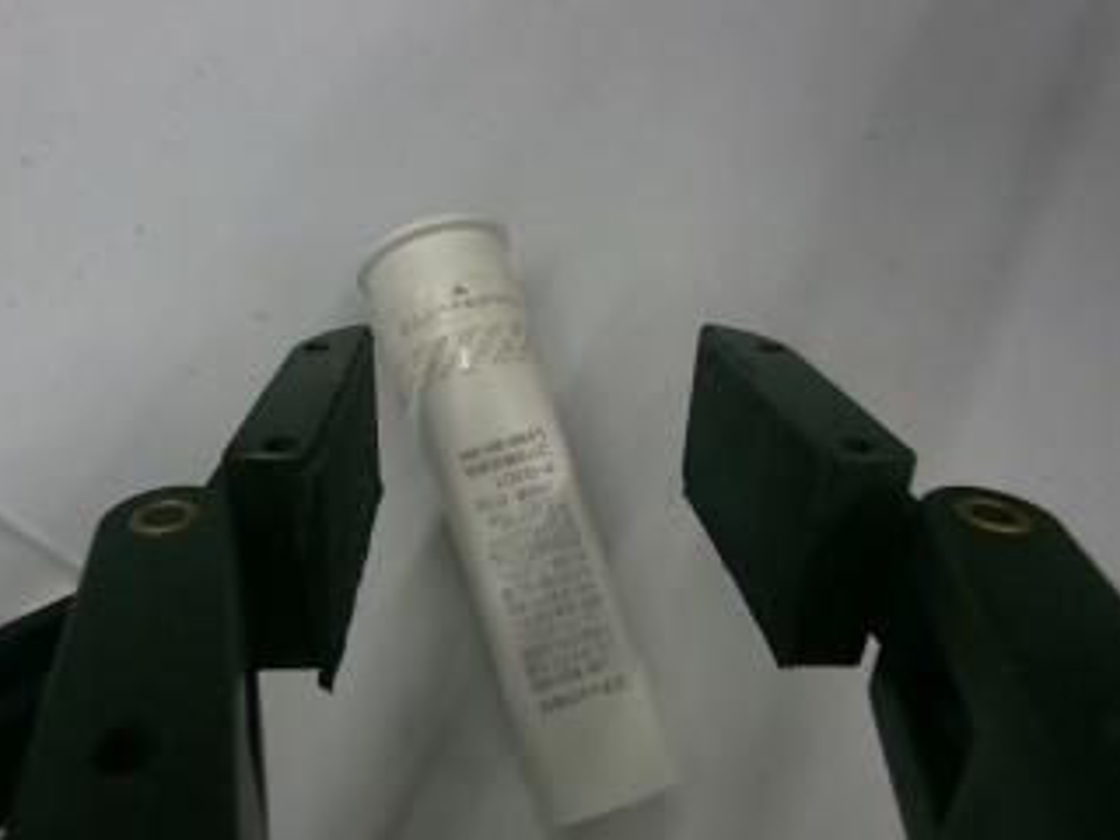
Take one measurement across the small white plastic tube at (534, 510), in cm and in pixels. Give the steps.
True size ≈ 2.0 cm
Edges: (453, 537), (583, 495)
Size in the image = √((583 - 453)² + (537 - 495)²) = 137 px
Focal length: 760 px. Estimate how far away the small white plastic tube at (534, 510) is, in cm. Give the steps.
Depth = focal length · true size / size in the image = 760 · 2.0 / 137 = 11.1 cm
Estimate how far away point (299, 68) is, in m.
0.159
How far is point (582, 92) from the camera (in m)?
0.159
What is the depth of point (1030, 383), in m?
0.143
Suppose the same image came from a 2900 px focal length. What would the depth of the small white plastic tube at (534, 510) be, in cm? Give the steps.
Depth = focal length · true size / size in the image = 2900 · 2.0 / 137 = 42.3 cm
